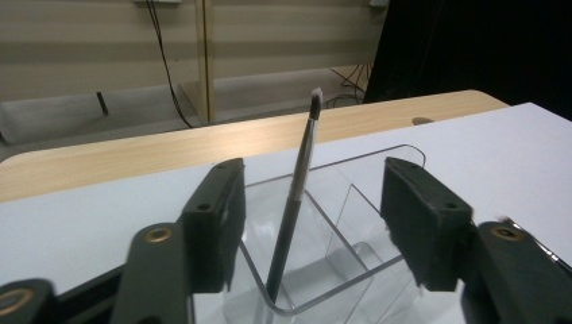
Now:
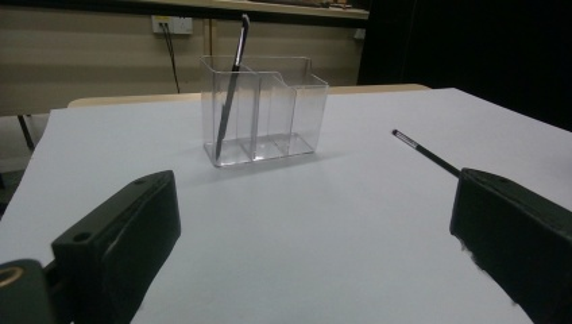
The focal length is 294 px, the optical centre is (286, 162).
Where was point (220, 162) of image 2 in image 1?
out of view
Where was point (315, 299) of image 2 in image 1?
out of view
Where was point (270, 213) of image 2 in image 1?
out of view
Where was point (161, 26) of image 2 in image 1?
out of view
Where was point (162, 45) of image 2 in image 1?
[145, 15]
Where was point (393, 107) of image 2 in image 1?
[476, 153]
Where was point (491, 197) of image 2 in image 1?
on the gripper
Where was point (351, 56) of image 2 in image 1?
[365, 26]
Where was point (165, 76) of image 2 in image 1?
[150, 53]
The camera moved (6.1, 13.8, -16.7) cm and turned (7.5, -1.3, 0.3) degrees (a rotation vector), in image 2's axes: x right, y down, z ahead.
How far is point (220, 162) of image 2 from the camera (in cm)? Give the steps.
In image 1: out of view, so can't triangulate
Depth by eye ~ 30.5 cm
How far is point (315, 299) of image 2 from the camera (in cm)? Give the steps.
In image 1: out of view, so can't triangulate
Depth by eye ~ 19.2 cm
